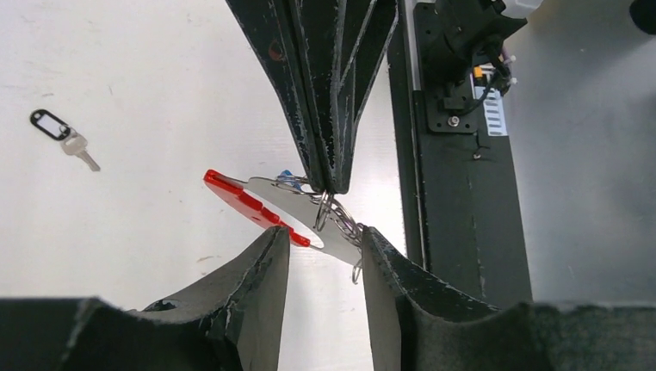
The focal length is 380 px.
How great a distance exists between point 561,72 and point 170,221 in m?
0.574

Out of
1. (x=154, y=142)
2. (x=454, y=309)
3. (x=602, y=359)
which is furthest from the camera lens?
(x=154, y=142)

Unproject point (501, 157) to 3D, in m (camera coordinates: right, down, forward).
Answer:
(0.230, -0.038, 0.494)

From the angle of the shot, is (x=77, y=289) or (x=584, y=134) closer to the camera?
(x=77, y=289)

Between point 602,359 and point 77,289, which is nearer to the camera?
point 602,359

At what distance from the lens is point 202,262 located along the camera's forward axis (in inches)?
16.12

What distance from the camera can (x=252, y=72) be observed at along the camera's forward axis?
18.63 inches

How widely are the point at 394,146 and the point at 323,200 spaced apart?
344 millimetres

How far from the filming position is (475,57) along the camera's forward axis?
16.54 inches

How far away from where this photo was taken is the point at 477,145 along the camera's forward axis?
492mm

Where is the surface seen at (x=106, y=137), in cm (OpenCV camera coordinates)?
(-25.5, -5.5, 42.8)

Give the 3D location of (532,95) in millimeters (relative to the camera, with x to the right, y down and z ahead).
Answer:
(291, -128, 528)

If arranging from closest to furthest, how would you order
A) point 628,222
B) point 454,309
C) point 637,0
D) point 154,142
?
point 454,309 < point 154,142 < point 628,222 < point 637,0

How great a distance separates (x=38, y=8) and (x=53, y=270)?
321 mm

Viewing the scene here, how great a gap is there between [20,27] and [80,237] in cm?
27.0

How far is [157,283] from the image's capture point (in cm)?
39.8

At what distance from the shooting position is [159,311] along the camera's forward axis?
0.067m

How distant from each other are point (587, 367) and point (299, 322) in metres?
0.405

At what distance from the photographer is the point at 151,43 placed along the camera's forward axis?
0.464 metres

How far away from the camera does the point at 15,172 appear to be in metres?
0.405

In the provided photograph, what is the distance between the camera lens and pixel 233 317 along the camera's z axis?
6.6 centimetres

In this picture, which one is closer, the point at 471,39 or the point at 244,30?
the point at 244,30
